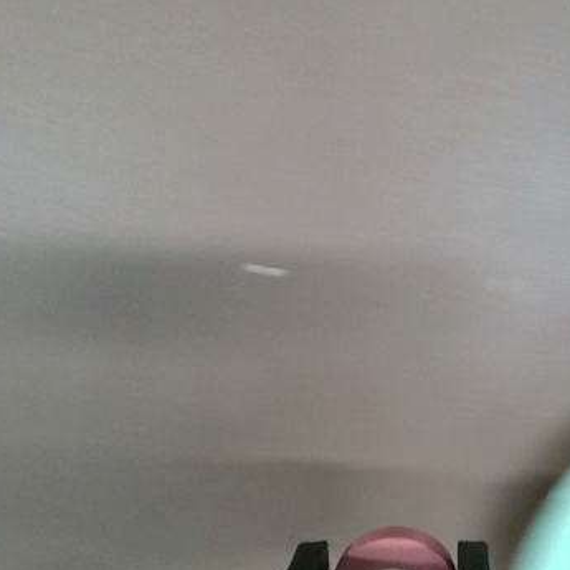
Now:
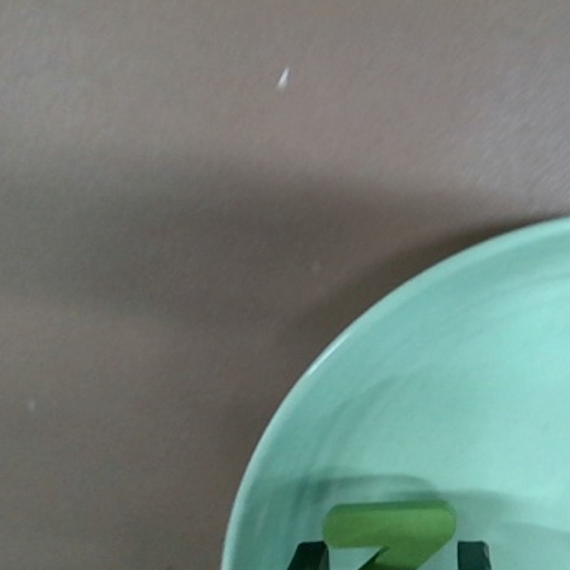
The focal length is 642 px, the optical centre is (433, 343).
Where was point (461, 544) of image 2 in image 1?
on the gripper
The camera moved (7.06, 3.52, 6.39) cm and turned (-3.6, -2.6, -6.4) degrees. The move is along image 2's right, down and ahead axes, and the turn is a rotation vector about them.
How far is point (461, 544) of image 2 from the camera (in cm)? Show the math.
Match in image 1: it moves with the camera, so can't triangulate
Depth by eye ≈ 15.4 cm
